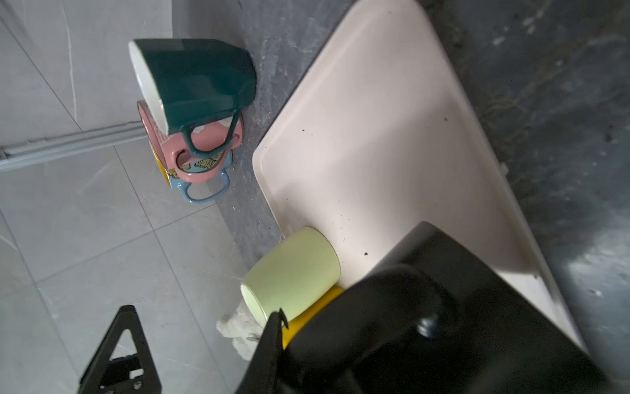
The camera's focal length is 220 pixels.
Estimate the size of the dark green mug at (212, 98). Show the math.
True span ≈ 12.4 cm
Endpoints: (144, 98), (253, 98)
Apparent span = 253 - 144 = 109 px
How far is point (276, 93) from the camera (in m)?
0.251
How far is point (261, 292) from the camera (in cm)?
22.9
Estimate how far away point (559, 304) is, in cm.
12.1
